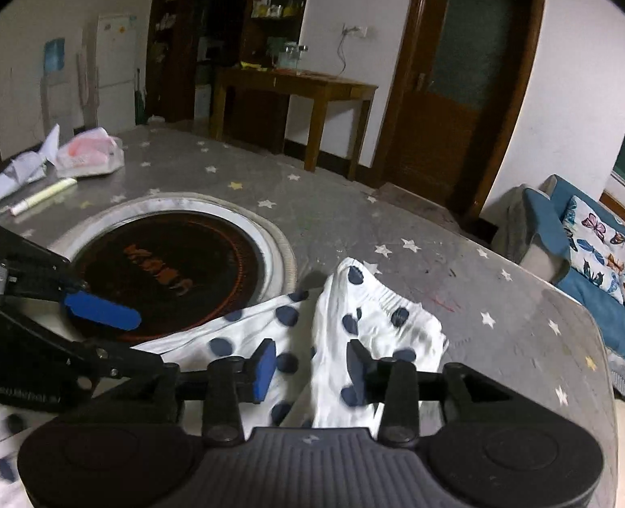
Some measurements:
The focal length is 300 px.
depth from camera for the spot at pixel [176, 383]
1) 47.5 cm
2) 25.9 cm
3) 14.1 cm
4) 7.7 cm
4)

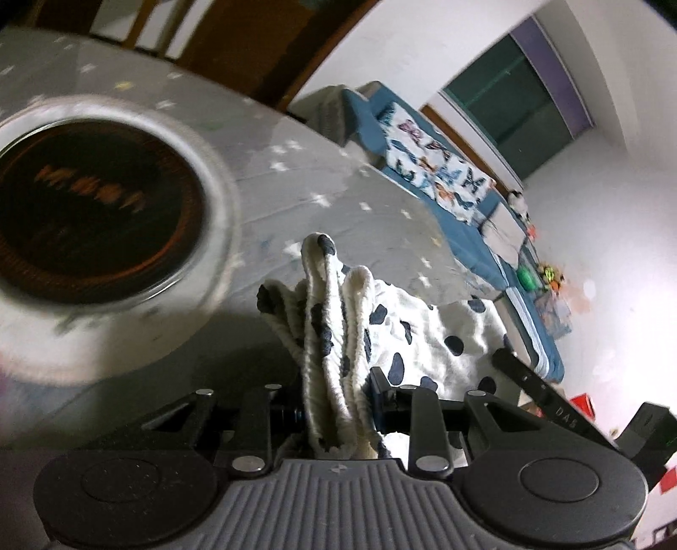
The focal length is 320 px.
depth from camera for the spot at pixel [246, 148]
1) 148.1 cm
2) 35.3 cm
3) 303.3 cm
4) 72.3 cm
2)

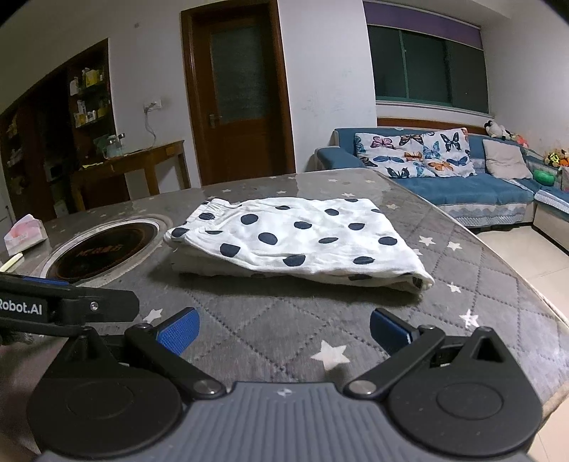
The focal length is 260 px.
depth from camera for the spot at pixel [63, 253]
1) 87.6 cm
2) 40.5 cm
2)

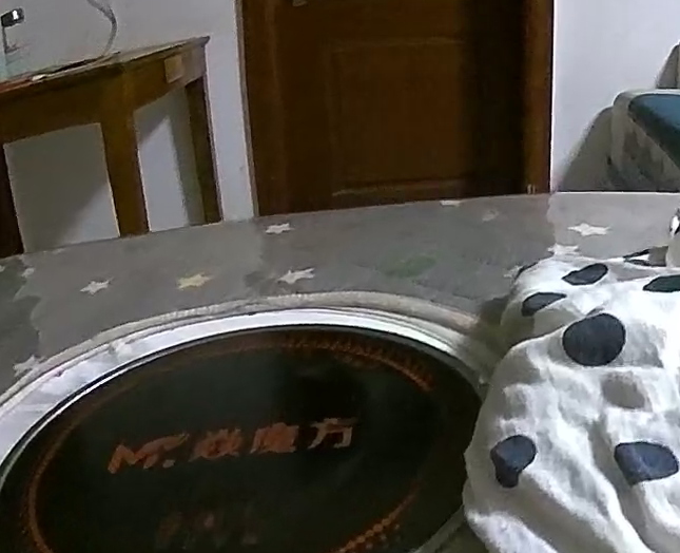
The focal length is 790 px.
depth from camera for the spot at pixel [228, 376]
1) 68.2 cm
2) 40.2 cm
2)

